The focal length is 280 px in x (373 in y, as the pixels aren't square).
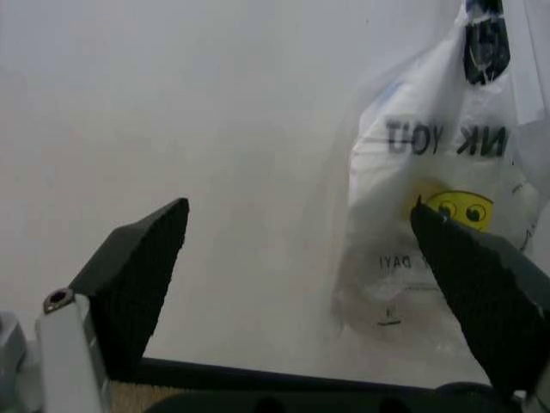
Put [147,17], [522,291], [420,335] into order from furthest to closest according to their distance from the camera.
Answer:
1. [420,335]
2. [147,17]
3. [522,291]

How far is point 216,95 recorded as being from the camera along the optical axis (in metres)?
0.42

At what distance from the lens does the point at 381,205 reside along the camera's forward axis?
1.375 ft

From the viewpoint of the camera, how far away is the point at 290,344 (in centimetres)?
54.0

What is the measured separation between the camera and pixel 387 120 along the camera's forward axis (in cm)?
39.8

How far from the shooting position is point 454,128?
401 mm

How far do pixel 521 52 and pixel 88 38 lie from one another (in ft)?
2.03

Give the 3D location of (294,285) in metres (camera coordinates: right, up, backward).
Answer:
(0.038, -0.104, -0.505)

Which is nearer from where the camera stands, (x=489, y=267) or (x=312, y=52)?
(x=489, y=267)

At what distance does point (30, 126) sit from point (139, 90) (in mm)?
180

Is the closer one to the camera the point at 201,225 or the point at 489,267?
the point at 489,267

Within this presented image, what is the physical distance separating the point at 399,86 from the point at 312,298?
30.0cm

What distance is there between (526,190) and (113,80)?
620mm

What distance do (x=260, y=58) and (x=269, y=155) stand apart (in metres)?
0.11

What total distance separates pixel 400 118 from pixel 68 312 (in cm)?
41.9

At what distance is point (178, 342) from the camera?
1.774 feet

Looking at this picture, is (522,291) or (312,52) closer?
(522,291)

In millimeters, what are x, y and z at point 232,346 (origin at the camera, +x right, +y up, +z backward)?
(-80, -201, -542)

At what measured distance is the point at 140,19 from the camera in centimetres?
38.6

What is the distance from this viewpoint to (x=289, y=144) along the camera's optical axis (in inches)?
17.20

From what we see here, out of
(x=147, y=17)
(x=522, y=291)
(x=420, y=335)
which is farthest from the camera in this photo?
(x=420, y=335)

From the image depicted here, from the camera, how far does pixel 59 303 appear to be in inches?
2.80

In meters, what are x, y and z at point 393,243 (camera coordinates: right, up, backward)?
(0.188, -0.042, -0.438)
